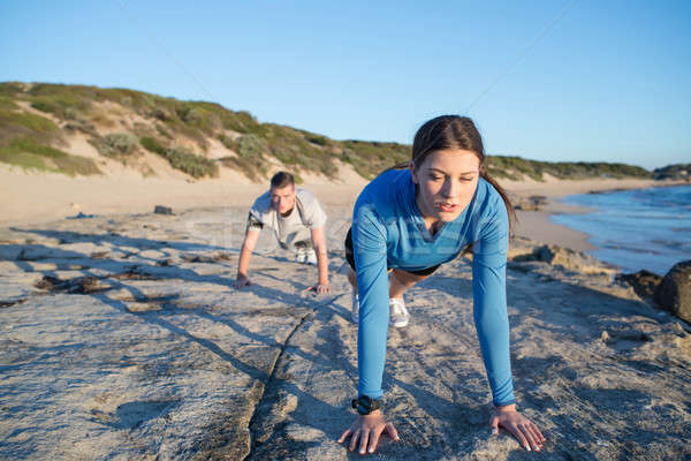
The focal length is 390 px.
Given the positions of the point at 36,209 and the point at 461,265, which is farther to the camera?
the point at 36,209

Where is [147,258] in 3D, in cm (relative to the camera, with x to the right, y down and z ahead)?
(-223, 32, 442)

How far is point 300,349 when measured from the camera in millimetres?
2303

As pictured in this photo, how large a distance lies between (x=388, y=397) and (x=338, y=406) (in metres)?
0.26

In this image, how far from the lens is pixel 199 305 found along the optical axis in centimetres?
296

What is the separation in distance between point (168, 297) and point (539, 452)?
2.72 m

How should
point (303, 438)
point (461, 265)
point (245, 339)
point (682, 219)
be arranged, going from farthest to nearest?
1. point (682, 219)
2. point (461, 265)
3. point (245, 339)
4. point (303, 438)

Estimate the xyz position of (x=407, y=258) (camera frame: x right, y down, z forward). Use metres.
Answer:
(0.32, 0.15, 2.02)

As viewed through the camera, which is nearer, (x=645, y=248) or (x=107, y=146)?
(x=645, y=248)

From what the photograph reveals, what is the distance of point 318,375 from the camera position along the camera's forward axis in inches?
79.8

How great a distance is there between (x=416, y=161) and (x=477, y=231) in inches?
16.4

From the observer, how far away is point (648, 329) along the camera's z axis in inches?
101

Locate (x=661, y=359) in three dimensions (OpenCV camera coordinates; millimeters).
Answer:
(1788, 726, 2209)

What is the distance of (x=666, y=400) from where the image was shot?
176cm

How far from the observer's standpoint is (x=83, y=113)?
15.0 m

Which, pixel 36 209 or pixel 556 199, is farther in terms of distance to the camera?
pixel 556 199

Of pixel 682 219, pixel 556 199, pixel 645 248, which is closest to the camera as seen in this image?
pixel 645 248

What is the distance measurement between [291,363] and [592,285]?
9.57 ft

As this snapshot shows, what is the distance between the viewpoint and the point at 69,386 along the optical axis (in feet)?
5.64

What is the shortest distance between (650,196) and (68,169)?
2879 cm

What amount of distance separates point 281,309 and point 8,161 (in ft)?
37.2

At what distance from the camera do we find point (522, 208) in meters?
13.9

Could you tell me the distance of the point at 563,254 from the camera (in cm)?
497
